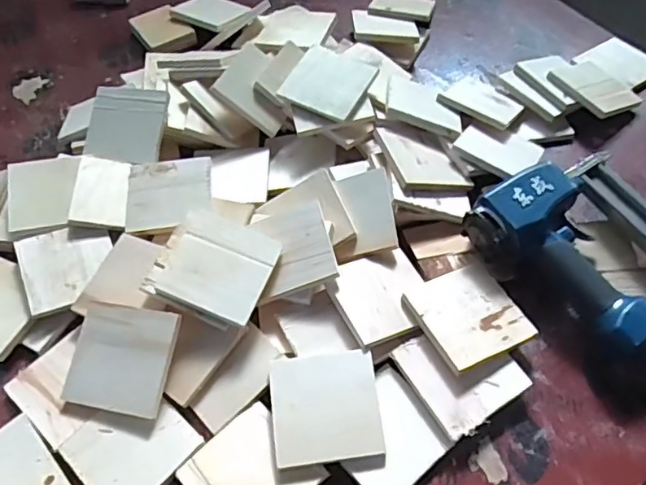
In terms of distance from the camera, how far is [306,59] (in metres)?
0.679

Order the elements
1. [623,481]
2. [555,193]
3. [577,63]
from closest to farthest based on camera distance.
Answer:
1. [623,481]
2. [555,193]
3. [577,63]

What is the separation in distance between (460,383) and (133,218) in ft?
1.198

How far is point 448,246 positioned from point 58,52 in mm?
630

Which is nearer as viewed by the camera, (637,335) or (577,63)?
(637,335)

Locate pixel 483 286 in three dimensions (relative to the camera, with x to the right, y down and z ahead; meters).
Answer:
(0.151, 0.042, 0.549)

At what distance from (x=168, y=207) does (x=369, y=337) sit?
25.5 cm

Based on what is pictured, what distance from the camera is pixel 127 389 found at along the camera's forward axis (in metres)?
0.501

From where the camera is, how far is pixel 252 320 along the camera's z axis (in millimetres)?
555

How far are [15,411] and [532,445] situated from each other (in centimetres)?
45.2

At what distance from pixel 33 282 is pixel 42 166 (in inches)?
5.62

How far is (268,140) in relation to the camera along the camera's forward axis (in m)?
0.703

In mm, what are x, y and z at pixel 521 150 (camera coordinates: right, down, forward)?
(226, -105, 668)

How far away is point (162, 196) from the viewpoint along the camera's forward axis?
62.1cm

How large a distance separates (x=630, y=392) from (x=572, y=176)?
208mm

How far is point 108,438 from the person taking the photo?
494 mm

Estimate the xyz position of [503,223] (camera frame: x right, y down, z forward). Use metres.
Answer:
(0.168, -0.018, 0.544)

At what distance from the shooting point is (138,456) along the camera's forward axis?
485 millimetres

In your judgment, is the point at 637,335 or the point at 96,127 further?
the point at 96,127

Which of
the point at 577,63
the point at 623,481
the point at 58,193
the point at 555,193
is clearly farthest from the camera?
the point at 577,63

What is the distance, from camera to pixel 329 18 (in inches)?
31.03

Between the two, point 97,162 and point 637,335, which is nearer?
point 637,335

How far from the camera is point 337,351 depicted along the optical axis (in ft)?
1.709
